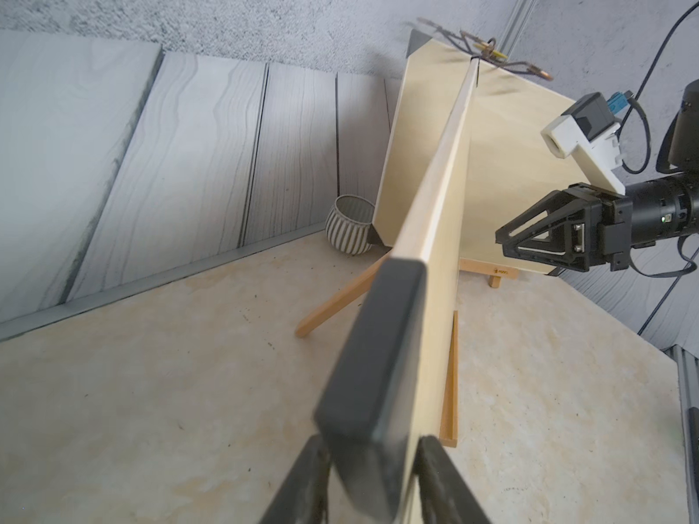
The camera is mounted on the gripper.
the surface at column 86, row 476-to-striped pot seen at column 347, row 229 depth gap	25 cm.
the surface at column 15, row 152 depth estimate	27 cm.
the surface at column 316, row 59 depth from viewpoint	43 cm.
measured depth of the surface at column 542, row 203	31 cm.
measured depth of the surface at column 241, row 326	39 cm.
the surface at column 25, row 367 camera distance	30 cm.
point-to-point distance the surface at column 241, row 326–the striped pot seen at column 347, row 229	22 cm.
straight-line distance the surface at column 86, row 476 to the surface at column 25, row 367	13 cm.
